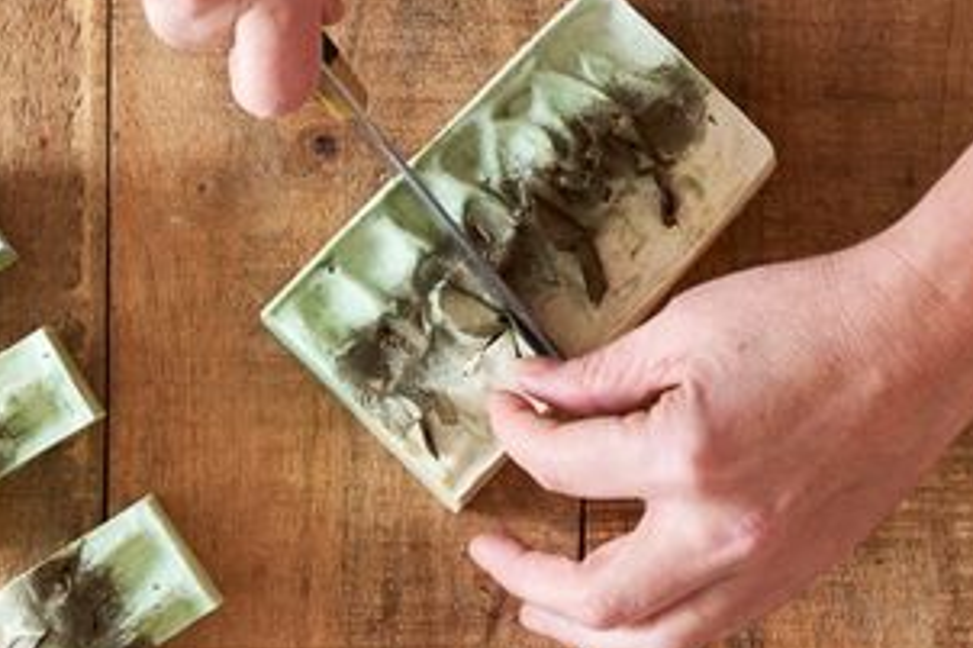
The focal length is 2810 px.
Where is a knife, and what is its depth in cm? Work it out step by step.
Location: (407, 178)
Endpoints: (320, 33), (549, 356)
Size in pixels = sqrt((549 - 320)**2 + (356 - 33)**2) = 396 px
Actual size ~ 12.3 cm
Depth = focal length * actual size / size in pixels = 2810 * 12.3 / 396 = 87.3 cm
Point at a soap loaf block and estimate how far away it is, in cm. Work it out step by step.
Location: (539, 214)
Endpoints: (346, 407), (694, 72)
Size in pixels = sqrt((694 - 346)**2 + (407 - 72)**2) = 483 px
Actual size ~ 15.4 cm
Depth = focal length * actual size / size in pixels = 2810 * 15.4 / 483 = 89.6 cm
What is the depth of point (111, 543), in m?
0.89
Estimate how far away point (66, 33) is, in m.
0.92
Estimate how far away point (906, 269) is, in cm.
80.6
